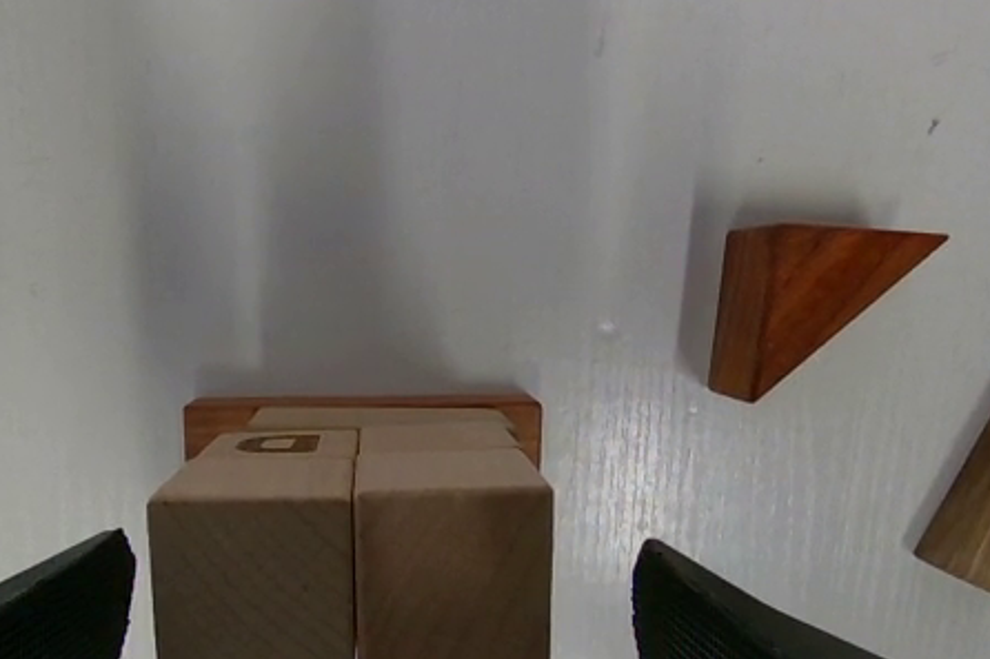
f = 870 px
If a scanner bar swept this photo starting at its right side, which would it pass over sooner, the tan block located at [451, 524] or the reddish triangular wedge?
the reddish triangular wedge
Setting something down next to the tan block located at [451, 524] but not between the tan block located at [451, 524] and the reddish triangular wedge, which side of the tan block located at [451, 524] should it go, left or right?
left
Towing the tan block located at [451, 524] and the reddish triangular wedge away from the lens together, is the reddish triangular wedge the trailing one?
no
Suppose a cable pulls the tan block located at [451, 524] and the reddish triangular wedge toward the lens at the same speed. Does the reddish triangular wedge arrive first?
no
